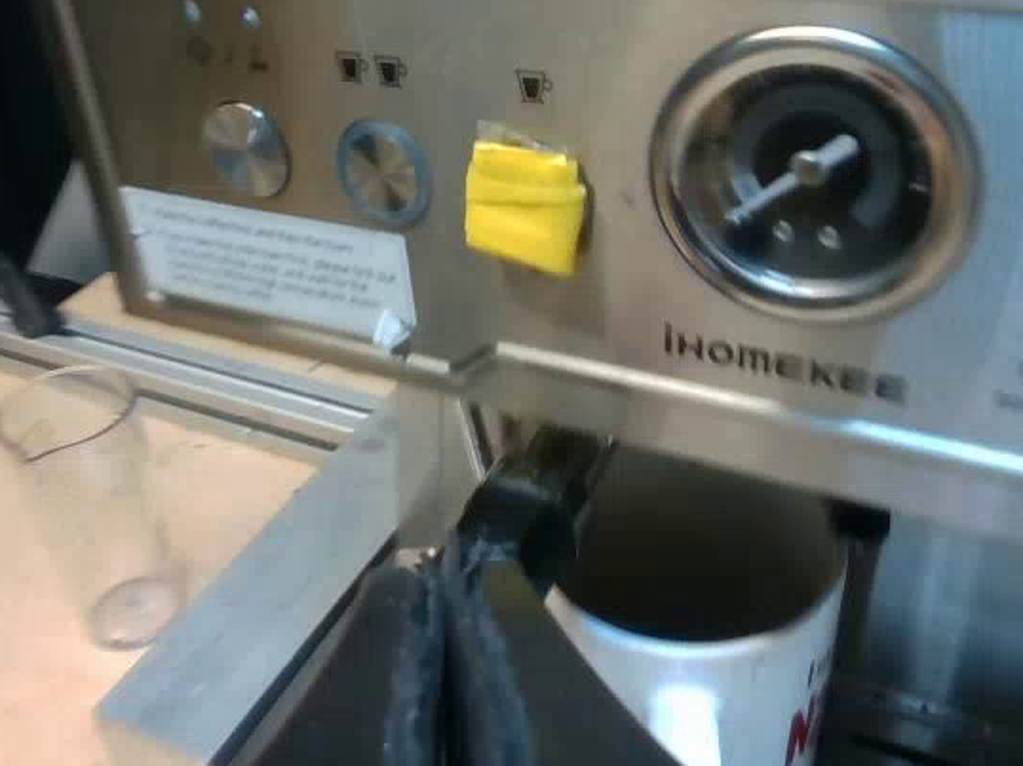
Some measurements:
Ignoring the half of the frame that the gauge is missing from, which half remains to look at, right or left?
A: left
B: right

B

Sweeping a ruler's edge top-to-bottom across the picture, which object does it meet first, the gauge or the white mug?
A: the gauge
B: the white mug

A

